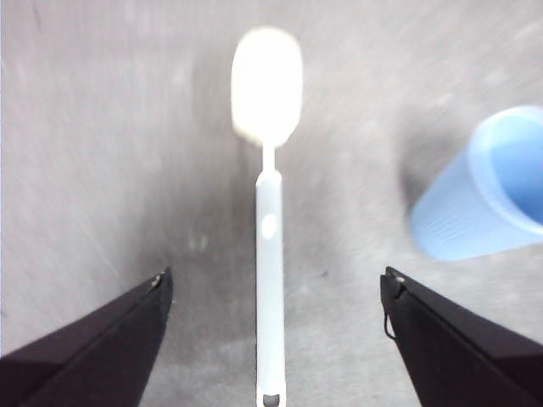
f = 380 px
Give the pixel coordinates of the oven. Not found
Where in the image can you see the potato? No potato visible
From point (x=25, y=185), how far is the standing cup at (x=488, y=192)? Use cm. Around 30.7 centimeters
